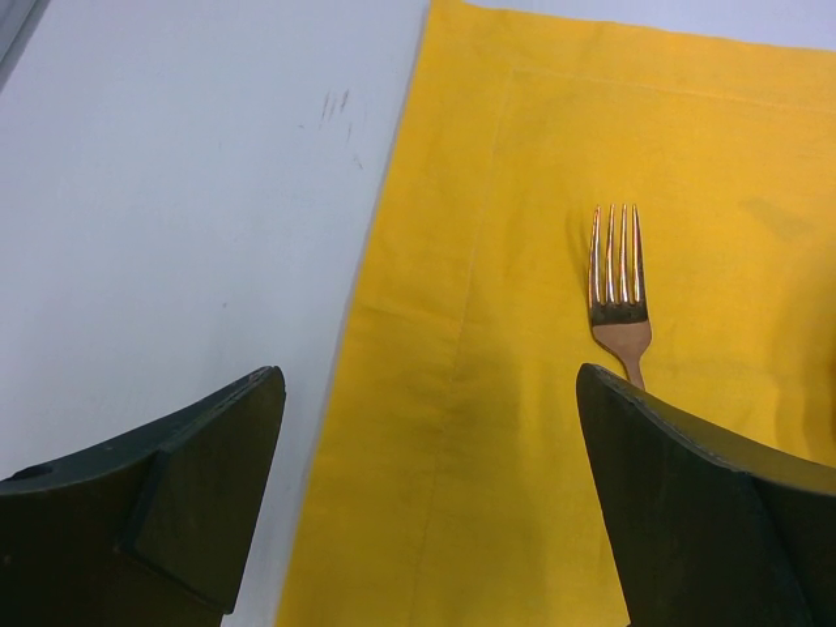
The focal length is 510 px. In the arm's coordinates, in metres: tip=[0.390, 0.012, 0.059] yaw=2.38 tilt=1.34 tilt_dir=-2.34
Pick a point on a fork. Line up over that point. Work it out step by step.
Fork: at (619, 320)
Spot straight below the gripper: (425, 416)
Gap right in the image ~ 0.076 m
Gap up in the image ~ 0.038 m
Image right, in the arm's axes = (cos(yaw), sin(yaw)) = (cos(2.38), sin(2.38)) = (-0.724, 0.690)
Image up, in the arm's axes = (-sin(yaw), cos(yaw)) = (-0.690, -0.724)
Move = gap right * image right + gap up * image up = 0.076 * (-0.724, 0.690) + 0.038 * (-0.690, -0.724) = (-0.081, 0.025) m
New position = tip + move = (0.390, 0.012) + (-0.081, 0.025) = (0.309, 0.037) m
Distance to move = sqrt((-0.081)**2 + 0.025**2) = 0.085 m
Lined up before the move (within 0.02 m)? 0.085 >= 0.02, so no
